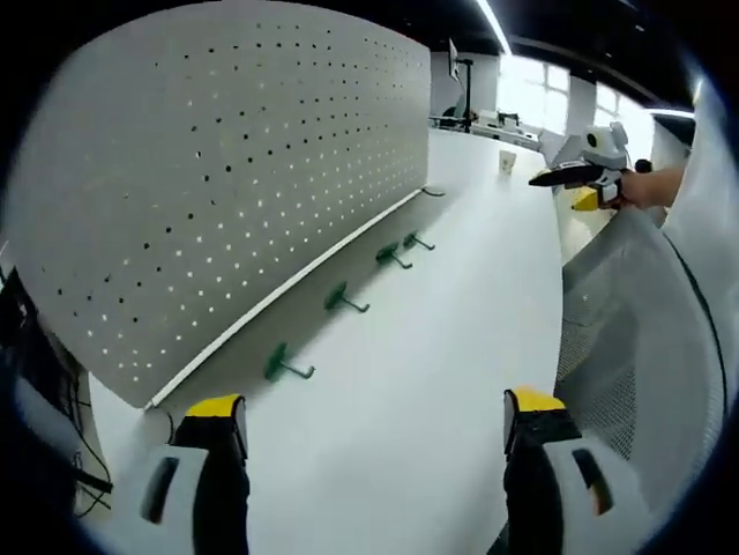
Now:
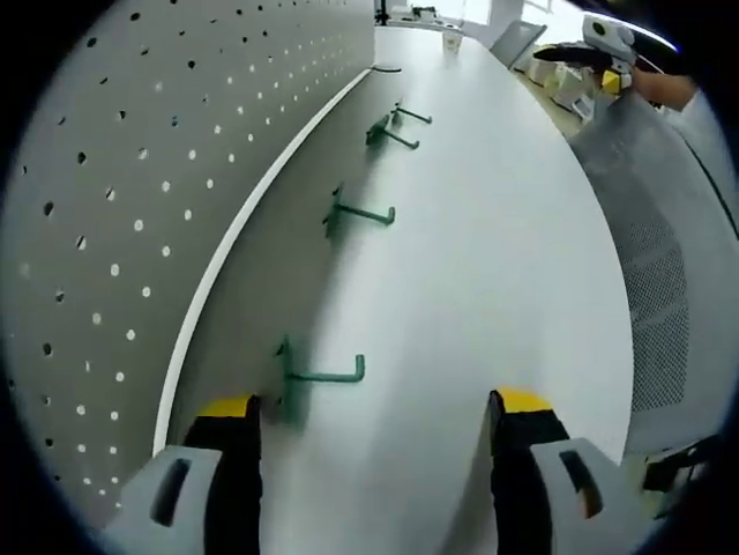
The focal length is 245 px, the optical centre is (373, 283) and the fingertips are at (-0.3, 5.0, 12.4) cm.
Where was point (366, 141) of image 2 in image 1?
[375, 259]
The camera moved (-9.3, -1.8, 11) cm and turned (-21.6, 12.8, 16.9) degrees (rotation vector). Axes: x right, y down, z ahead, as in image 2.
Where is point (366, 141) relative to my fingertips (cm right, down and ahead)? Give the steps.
Same point in image 1: (375, 259)
Lens distortion: significant, but it mostly cancels in the depth
With the camera's turn undone = (375, 259) rotated by (21.6, -12.8, -16.9) degrees = (293, 165)
Disparity in x = 293 - 366 = -73 px
Pixels from centre = 293 - 373 = -80 px
Depth = (focal length * move right - pixels from centre * move ahead) / disparity = (245 * (-9.3) - (-80) * 11) / (-73) = (-2278.5 - (-880)) / (-73) = -1398.5 / (-73) = 19.2 cm
Right of the camera ~ -0.6 cm
Down from the camera ~ -12.6 cm
From the fingertips = (right, down, depth) - fingertips = (-0.6, -12.6, 19.2) - (-0.3, 5.0, 12.4) = (-0.3, -17.6, 6.8) cm
Would the fingertips close on that exact spot? no
